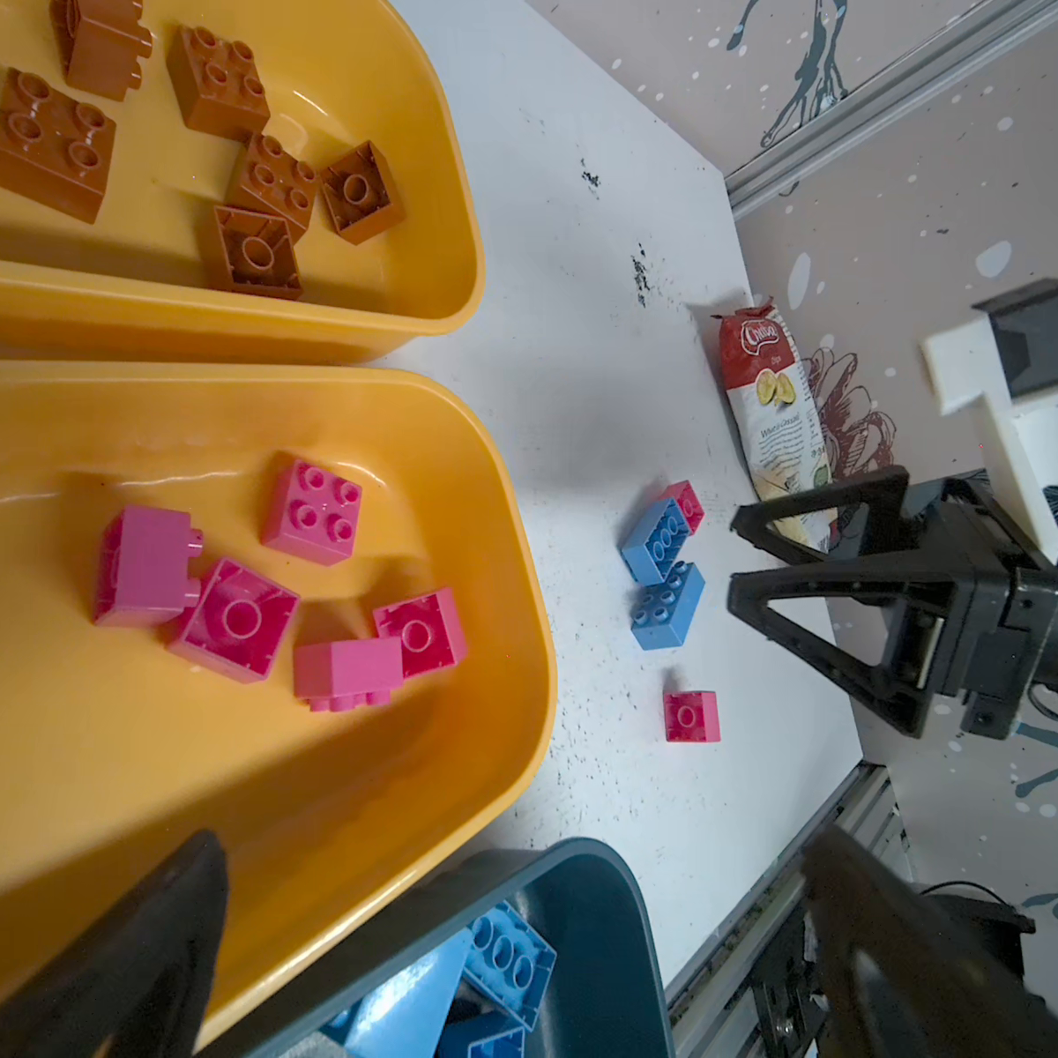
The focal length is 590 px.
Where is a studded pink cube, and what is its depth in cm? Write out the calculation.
Pixel: (315, 509)
Opposite edges: (273, 500), (357, 526)
Apparent size = √((357 - 273)² + (526 - 500)²) = 88 px
True size ≈ 3.4 cm
Distance = focal length × true size / apparent size = 590 × 3.4 / 88 = 22.8 cm
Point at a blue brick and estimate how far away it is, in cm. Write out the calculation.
Pixel: (667, 604)
Opposite edges: (651, 649), (682, 563)
Apparent size = √((682 - 651)² + (649 - 563)²) = 91 px
True size ≈ 6.5 cm
Distance = focal length × true size / apparent size = 590 × 6.5 / 91 = 42.1 cm
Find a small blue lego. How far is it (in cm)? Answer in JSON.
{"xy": [509, 964], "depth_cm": 26.9}
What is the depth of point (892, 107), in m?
0.70
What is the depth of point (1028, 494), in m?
0.21
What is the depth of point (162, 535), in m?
0.19
